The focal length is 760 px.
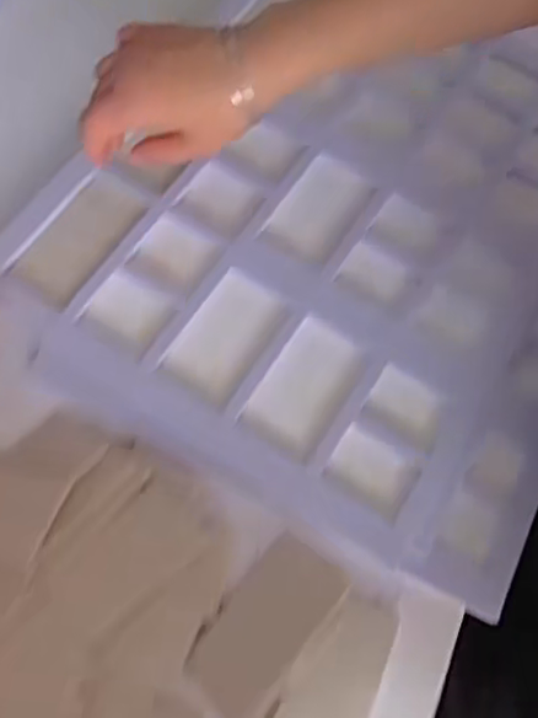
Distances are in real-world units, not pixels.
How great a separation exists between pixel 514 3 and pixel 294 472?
30.7 cm

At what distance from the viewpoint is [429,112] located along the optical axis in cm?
57.3

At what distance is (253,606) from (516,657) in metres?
0.180

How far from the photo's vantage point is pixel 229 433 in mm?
503

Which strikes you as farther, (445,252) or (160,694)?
(445,252)

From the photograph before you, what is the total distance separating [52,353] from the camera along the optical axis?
1.704 ft

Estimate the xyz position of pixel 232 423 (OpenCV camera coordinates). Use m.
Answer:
(-0.022, 0.040, 0.504)

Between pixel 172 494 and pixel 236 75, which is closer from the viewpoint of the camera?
pixel 236 75

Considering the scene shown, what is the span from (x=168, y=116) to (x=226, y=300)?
0.137 metres

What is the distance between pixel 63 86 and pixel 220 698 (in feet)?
1.661

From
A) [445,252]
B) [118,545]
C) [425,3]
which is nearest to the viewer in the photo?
[425,3]

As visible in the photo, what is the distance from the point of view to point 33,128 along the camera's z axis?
0.667 metres

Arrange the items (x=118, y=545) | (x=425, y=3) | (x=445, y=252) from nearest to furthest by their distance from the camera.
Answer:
(x=425, y=3), (x=118, y=545), (x=445, y=252)

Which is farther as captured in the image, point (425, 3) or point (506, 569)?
point (506, 569)

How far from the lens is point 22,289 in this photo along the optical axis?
52.6 centimetres

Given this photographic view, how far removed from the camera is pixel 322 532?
0.492 m

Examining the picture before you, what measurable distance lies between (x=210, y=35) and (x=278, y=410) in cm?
24.0

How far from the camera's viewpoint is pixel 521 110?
582 millimetres

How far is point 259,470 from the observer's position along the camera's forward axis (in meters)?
0.496

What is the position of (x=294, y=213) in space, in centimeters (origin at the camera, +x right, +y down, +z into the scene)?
(2.0, -11.0, 55.8)

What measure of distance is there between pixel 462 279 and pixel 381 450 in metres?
0.143

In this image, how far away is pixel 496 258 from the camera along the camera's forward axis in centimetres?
55.8

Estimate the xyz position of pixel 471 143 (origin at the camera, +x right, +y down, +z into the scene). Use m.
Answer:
(0.159, -0.170, 0.571)
